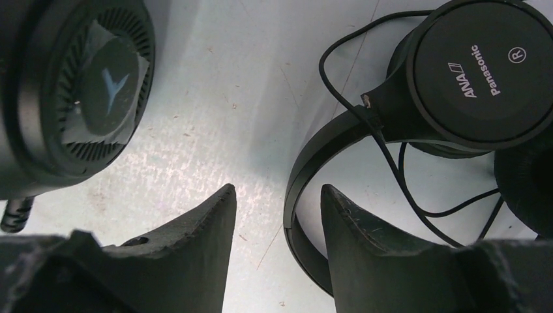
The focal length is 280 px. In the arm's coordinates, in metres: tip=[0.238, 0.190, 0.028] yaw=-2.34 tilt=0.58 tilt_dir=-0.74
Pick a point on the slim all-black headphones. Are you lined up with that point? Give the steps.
Slim all-black headphones: pixel (462, 101)
Going straight down, the gripper lands at: (278, 174)
Gap right in the image: about 0.078 m
Gap up in the image: about 0.048 m
Image right, in the arm's axes = (cos(yaw), sin(yaw)) = (cos(-2.34), sin(-2.34)) = (-0.696, -0.718)
Image up, in the arm's axes = (-sin(yaw), cos(yaw)) = (0.718, -0.696)
Move = gap right * image right + gap up * image up = 0.078 * (-0.696, -0.718) + 0.048 * (0.718, -0.696) = (-0.020, -0.089) m
New position = tip + move = (0.238, 0.190) + (-0.020, -0.089) = (0.218, 0.101) m
Length of the move = sqrt((-0.020)^2 + (-0.089)^2) = 0.091 m
Lined up (within 0.02 m)? 0.091 >= 0.02, so no
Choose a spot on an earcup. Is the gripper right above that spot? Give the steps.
Earcup: pixel (523, 162)
Going straight down, the gripper lands at: (278, 174)
Gap right in the image: about 0.129 m
Gap up in the image: about 0.013 m
Image right, in the arm's axes = (cos(yaw), sin(yaw)) = (cos(-2.34), sin(-2.34)) = (-0.696, -0.718)
Image up, in the arm's axes = (-sin(yaw), cos(yaw)) = (0.718, -0.696)
Move = gap right * image right + gap up * image up = 0.129 * (-0.696, -0.718) + 0.013 * (0.718, -0.696) = (-0.080, -0.102) m
New position = tip + move = (0.238, 0.190) + (-0.080, -0.102) = (0.158, 0.088) m
Length of the move = sqrt((-0.080)^2 + (-0.102)^2) = 0.130 m
Lined up (within 0.02 m)? 0.130 >= 0.02, so no
